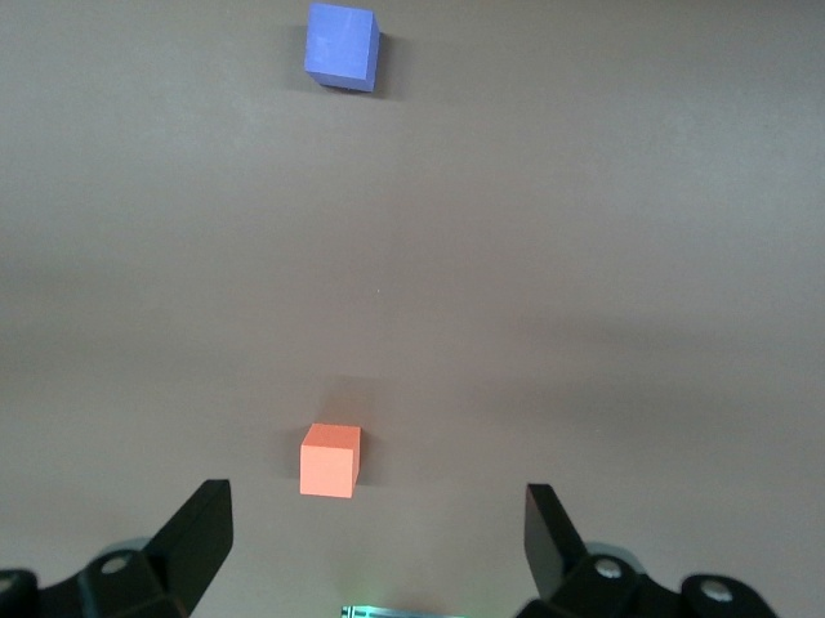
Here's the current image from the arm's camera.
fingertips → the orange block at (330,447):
42.8 cm
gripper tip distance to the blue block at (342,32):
44.0 cm
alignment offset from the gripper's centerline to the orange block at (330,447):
8.3 cm to the left, 14.3 cm down
